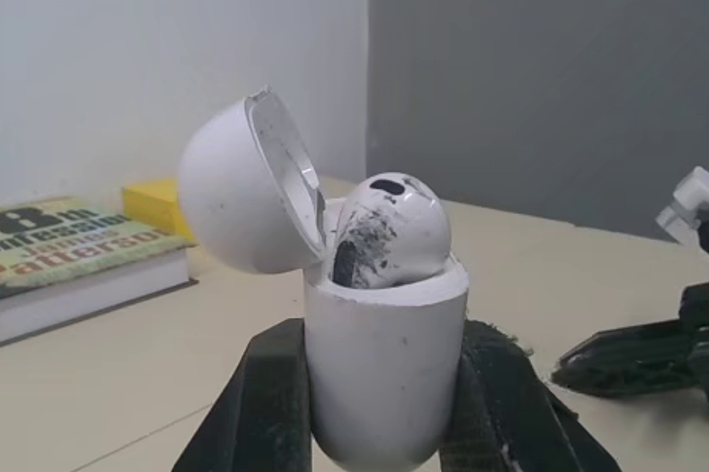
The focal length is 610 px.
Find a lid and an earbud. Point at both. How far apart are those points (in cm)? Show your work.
Lid: at (251, 202), depth ≈ 6.5 cm
Earbud: at (394, 229), depth ≈ 7.2 cm
Gap in the image plane ≈ 1.6 cm
Depth gap = 7.2 - 6.5 = 0.7 cm
Straight-line distance = √(gap in the image plane² + depth gap²) = √(1.6² + 0.7²) = 1.7 cm
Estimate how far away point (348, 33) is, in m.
0.860
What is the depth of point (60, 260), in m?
0.453
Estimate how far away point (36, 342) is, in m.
0.406
